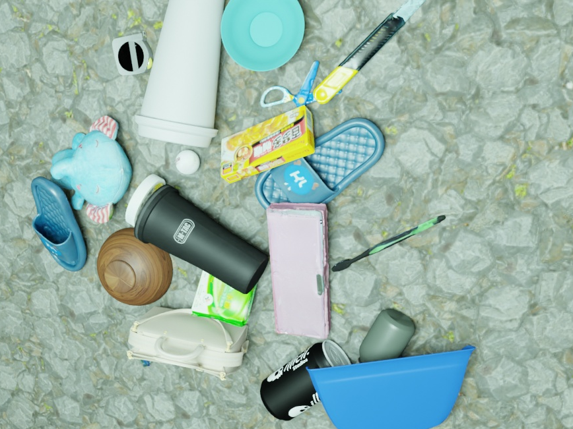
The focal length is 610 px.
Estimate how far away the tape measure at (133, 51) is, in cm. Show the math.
Edge pixels: (127, 35), (136, 74)
Physical span ~ 6.7 cm
Span in pixels = sqrt((136 - 127)**2 + (74 - 35)**2) = 40 px
Distance = focal length * physical span / span in pixels = 610 * 6.7 / 40 = 102.2 cm
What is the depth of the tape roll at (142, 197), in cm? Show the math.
Edge pixels: (159, 176), (126, 222)
Physical span ~ 9.5 cm
Span in pixels = sqrt((159 - 126)**2 + (222 - 176)**2) = 57 px
Distance = focal length * physical span / span in pixels = 610 * 9.5 / 57 = 101.7 cm
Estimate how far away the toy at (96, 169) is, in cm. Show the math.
Edge pixels: (58, 151), (107, 221)
Physical span ~ 14.8 cm
Span in pixels = sqrt((107 - 58)**2 + (221 - 151)**2) = 85 px
Distance = focal length * physical span / span in pixels = 610 * 14.8 / 85 = 106.2 cm
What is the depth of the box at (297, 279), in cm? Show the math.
Edge pixels: (295, 202), (301, 336)
Physical span ~ 21.2 cm
Span in pixels = sqrt((301 - 295)**2 + (336 - 202)**2) = 134 px
Distance = focal length * physical span / span in pixels = 610 * 21.2 / 134 = 96.5 cm
